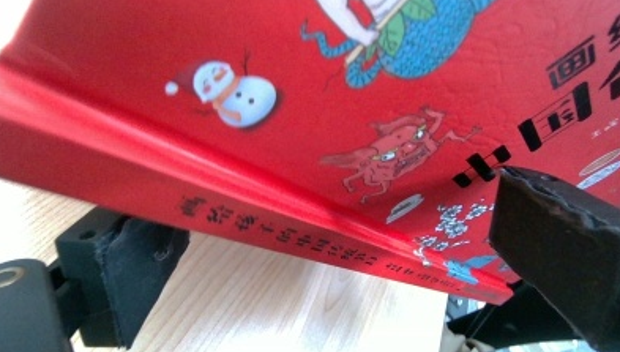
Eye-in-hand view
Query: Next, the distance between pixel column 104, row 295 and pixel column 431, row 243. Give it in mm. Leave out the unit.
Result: 114
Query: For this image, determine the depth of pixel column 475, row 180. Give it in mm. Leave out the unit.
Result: 114
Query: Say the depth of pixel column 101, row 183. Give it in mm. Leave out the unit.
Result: 57
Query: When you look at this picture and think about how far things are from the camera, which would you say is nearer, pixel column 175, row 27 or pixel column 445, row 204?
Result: pixel column 175, row 27
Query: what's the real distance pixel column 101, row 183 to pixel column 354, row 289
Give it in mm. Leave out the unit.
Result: 259
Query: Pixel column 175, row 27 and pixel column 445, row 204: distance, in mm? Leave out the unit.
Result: 101
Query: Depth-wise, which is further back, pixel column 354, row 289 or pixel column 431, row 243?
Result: pixel column 354, row 289
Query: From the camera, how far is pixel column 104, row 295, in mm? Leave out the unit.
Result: 64
